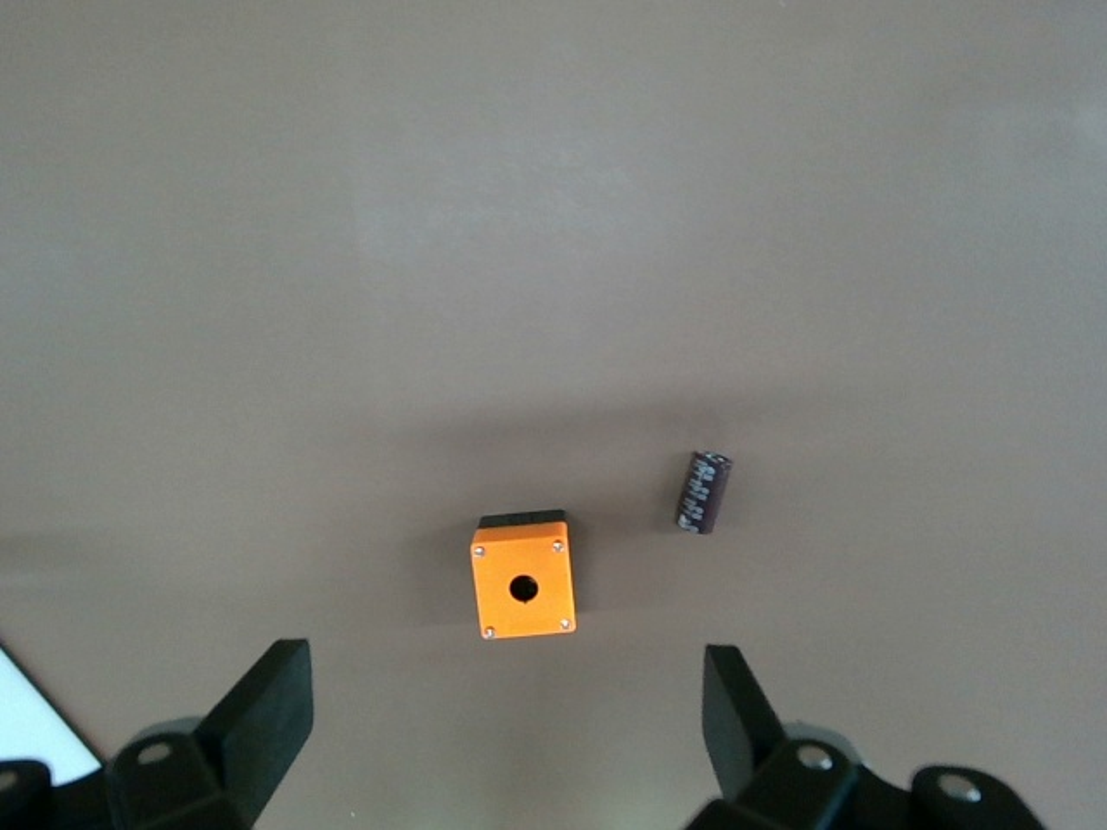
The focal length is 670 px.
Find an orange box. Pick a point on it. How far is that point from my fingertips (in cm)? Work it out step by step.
Where the fingertips would meet: at (513, 661), depth: about 16.4 cm
Orange box: at (521, 549), depth: about 49.8 cm
Ahead = object depth - fingertip depth = 49.8 - 16.4 = 33.4 cm
Right of the fingertips: about -1.6 cm
Down from the fingertips: about 3.8 cm
Total distance = sqrt(ahead^2 + right^2 + down^2) = sqrt(33.4^2 + (-1.6)^2 + 3.8^2) = 33.7 cm
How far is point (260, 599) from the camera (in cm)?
57.1
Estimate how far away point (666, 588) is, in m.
0.571
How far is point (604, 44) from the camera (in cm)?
48.4
